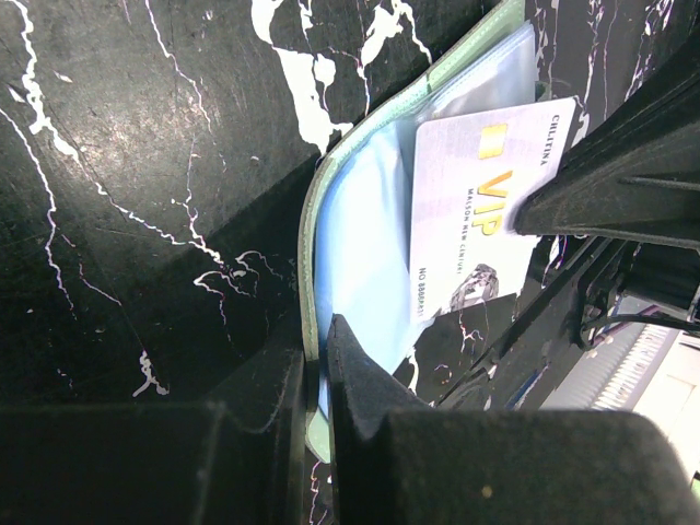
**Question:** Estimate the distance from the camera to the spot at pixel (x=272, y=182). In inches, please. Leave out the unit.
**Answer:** 5.0

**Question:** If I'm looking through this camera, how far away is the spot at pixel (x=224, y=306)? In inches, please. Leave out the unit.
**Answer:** 5.0

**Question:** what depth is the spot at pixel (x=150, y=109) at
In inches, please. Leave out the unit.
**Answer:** 3.8

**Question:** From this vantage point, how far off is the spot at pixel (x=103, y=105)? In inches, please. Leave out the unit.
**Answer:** 3.5

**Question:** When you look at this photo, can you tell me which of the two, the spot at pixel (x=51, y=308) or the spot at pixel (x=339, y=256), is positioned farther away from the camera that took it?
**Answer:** spot at pixel (x=339, y=256)

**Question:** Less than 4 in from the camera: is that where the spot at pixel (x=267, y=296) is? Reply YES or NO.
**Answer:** NO.

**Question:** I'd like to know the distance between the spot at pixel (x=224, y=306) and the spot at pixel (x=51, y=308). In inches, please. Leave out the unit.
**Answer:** 1.7

